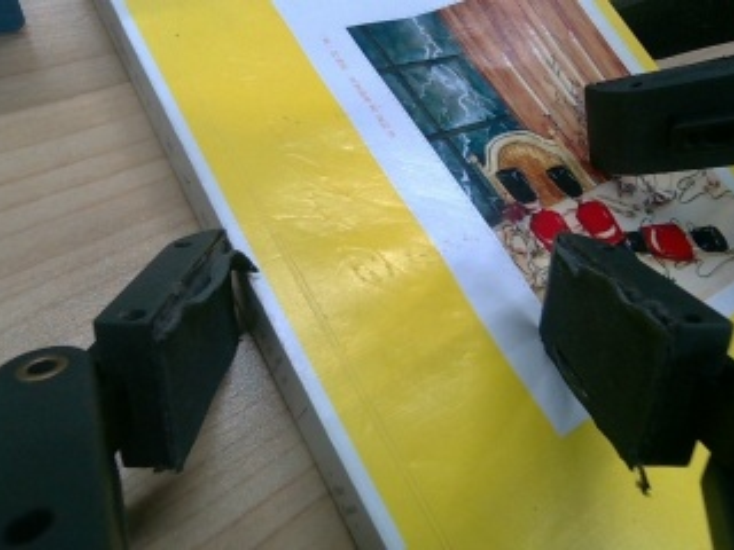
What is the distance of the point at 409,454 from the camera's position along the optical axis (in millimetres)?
84

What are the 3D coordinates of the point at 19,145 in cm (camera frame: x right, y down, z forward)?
(-8.0, -3.0, 11.1)

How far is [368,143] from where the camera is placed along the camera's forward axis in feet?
0.355

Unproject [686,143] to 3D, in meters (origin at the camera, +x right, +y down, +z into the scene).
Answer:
(0.066, -0.027, 0.103)

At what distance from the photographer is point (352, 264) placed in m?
0.096

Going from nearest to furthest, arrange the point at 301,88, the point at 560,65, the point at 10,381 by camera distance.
the point at 10,381, the point at 301,88, the point at 560,65

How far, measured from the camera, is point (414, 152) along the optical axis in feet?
0.361

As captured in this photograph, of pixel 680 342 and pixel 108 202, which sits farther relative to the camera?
pixel 108 202

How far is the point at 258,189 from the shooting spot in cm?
9.8

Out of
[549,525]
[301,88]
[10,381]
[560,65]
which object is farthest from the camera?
[560,65]

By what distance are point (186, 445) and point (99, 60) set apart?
10.9 cm

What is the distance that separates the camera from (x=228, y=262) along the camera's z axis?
0.085 metres

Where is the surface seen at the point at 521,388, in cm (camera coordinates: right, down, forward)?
(2.9, 2.1, 9.4)

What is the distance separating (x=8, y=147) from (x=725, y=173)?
18.3 cm

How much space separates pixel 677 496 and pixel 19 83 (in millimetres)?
169

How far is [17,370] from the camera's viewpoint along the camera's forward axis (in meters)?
0.062

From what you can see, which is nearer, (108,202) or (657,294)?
(657,294)

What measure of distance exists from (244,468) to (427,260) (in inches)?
2.12

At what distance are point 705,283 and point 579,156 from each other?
0.042 m

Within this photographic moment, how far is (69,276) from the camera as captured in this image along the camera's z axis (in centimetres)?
10.1

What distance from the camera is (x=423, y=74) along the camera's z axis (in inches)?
4.85

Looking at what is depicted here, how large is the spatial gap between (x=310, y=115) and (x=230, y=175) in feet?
0.076

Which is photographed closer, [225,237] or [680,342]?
[680,342]
